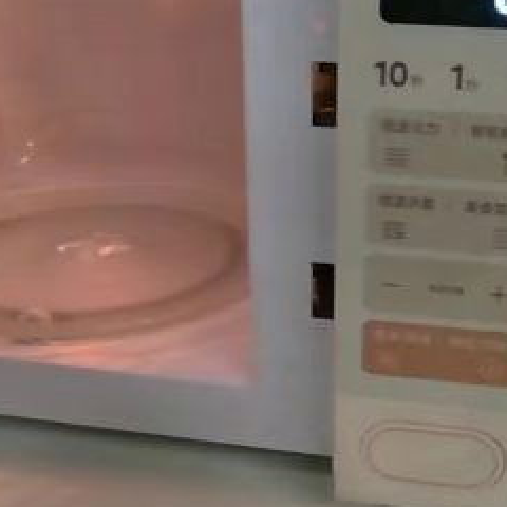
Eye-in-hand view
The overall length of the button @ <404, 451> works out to 2.3 inches.
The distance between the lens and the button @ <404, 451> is 13.1 inches.
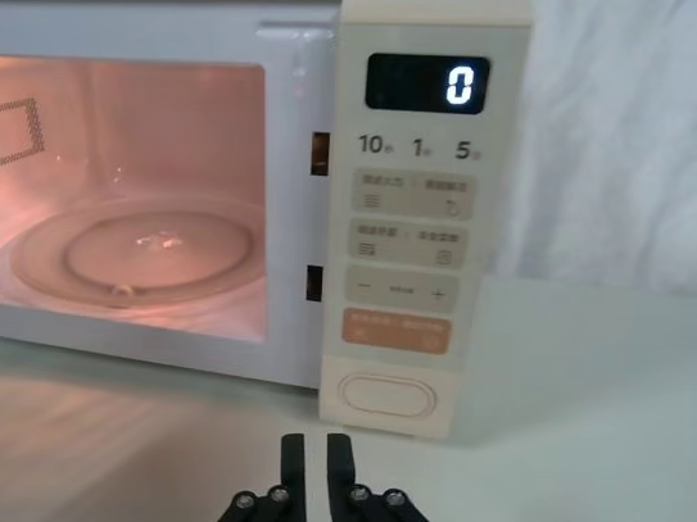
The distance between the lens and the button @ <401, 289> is 10.5 inches.
